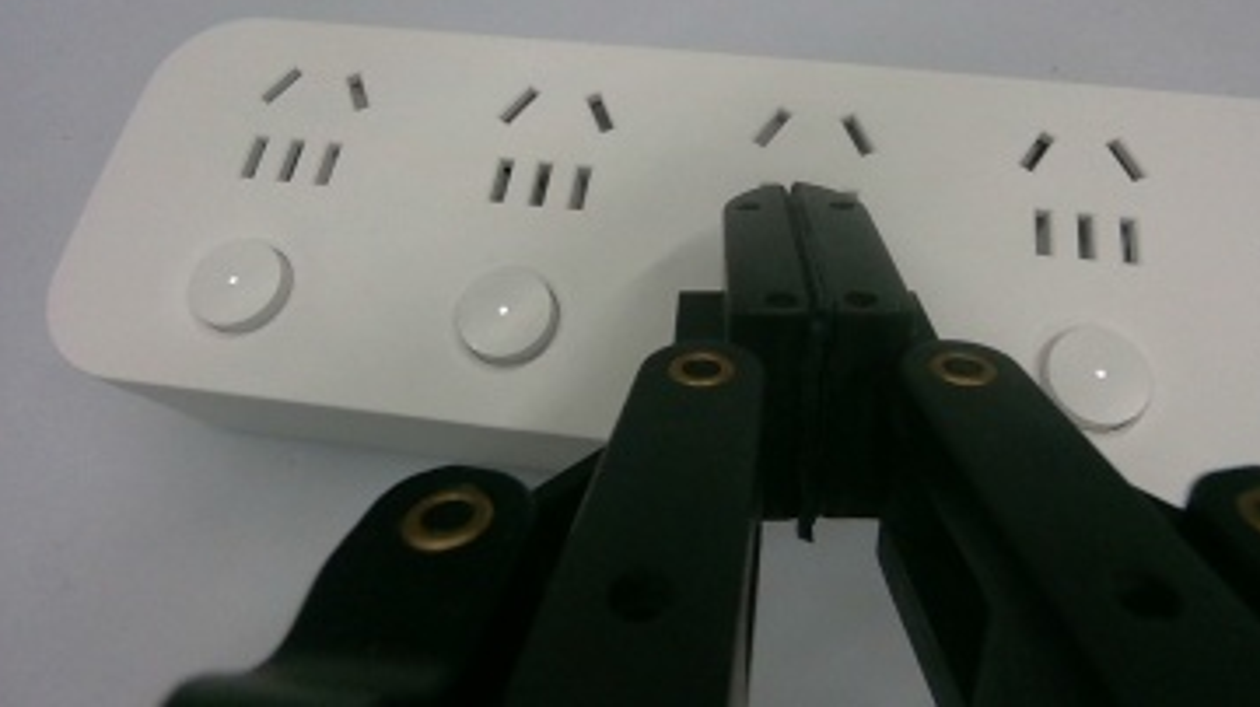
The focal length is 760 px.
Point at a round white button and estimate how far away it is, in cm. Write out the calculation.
Location: (236, 285)
Opposite edges: (218, 332), (261, 244)
Span in pixels = √((261 − 218)² + (332 − 244)²) = 98 px
Actual span ≈ 1.4 cm
Distance = focal length × actual span / span in pixels = 760 × 1.4 / 98 = 10.9 cm
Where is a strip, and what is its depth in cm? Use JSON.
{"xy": [659, 215], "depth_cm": 11.8}
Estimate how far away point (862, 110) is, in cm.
12.4
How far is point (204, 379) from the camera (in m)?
0.108
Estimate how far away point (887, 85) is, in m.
0.126
